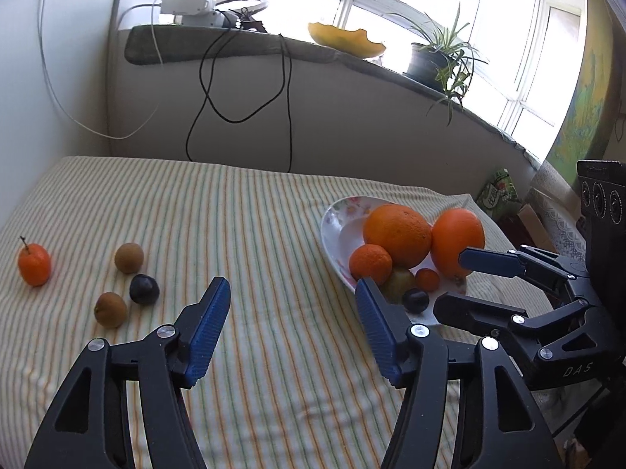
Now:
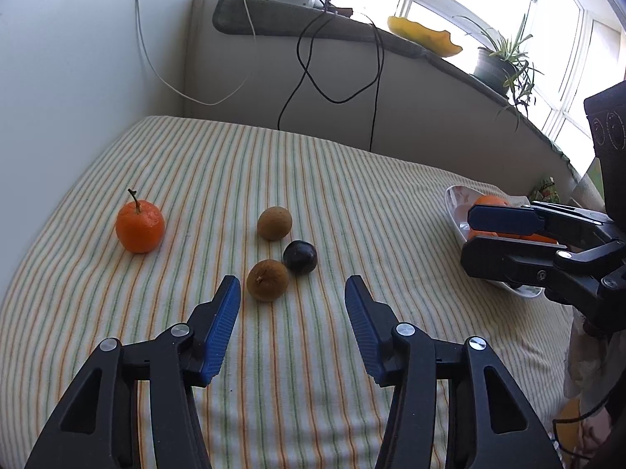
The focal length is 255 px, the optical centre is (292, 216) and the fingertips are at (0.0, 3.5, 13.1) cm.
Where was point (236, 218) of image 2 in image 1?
[104, 254]
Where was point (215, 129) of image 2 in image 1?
[113, 165]
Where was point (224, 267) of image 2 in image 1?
[86, 297]
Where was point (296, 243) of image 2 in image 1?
[138, 277]
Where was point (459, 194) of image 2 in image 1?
[355, 206]
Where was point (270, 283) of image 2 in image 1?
[105, 314]
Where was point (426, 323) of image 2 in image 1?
[269, 358]
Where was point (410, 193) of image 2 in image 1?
[297, 211]
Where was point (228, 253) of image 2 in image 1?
[92, 285]
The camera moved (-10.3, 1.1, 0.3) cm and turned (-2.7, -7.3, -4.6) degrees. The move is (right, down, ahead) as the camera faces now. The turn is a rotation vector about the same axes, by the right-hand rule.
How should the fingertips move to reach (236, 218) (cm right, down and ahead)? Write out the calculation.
Same point in image 1: (104, 254)
Lens distortion: too large to triangulate
Depth by eye: about 20.2 cm
Right of the camera = (x - centre x) * depth / focal length = (236 - 292) * 20.2 / 255 = -4.4 cm
Down from the camera = (y - centre y) * depth / focal length = (218 - 216) * 20.2 / 255 = 0.2 cm
From the fingertips = (right, down, depth) - fingertips = (-4.4, 0.2, 20.2) - (0.0, 3.5, 13.1) = (-4.4, -3.3, 7.1) cm
If I closed now, would that point be between the fingertips? no
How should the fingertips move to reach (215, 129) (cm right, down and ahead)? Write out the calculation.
Same point in image 1: (113, 165)
Lens distortion: too large to triangulate
Depth by eye: about 30.2 cm
Right of the camera: about -9.9 cm
Down from the camera: about -11.2 cm
From the fingertips = (right, down, depth) - fingertips = (-9.9, -11.2, 30.2) - (0.0, 3.5, 13.1) = (-9.9, -14.7, 17.1) cm
If I closed now, would that point be between the fingertips? no
